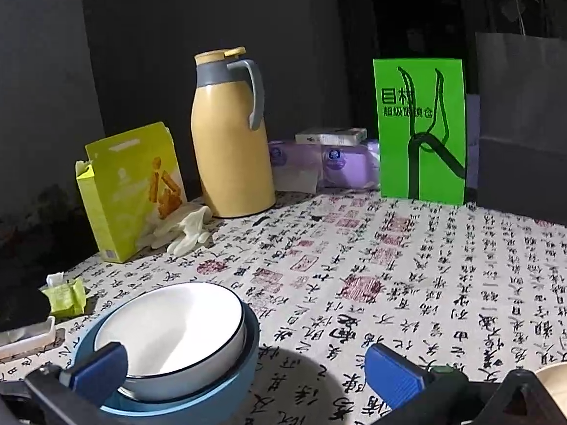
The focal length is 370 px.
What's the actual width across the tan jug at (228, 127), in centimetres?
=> ~14 centimetres.
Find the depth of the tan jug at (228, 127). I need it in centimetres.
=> ~62 centimetres.
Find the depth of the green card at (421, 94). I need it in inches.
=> ~22 inches.
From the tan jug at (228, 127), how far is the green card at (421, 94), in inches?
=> ~14 inches.
